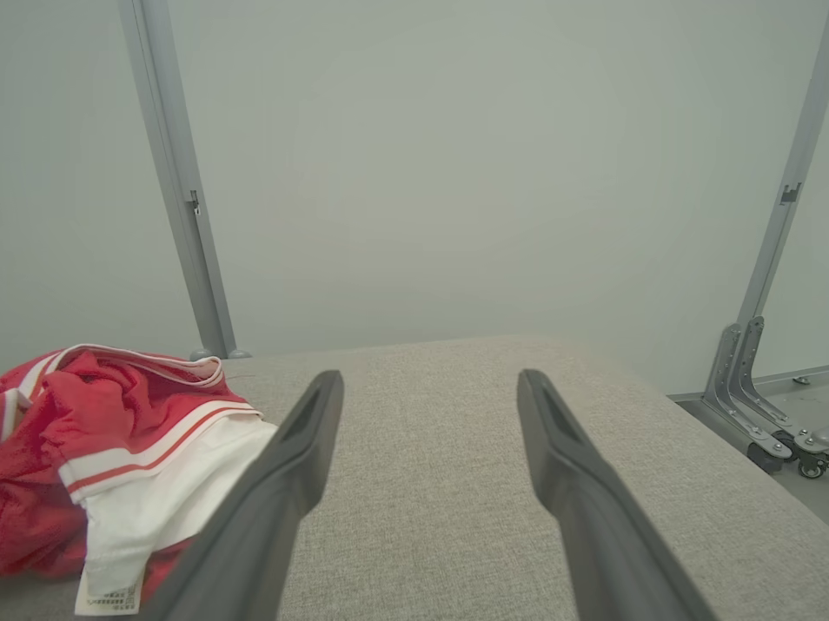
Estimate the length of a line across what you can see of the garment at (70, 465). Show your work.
True size ≈ 11.2 cm
Edges: (68, 348), (72, 573)
Size in the image = √((72 − 68)² + (573 − 348)²) = 225 px
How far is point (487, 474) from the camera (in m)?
0.27
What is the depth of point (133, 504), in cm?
19.5
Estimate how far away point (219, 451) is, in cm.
23.9
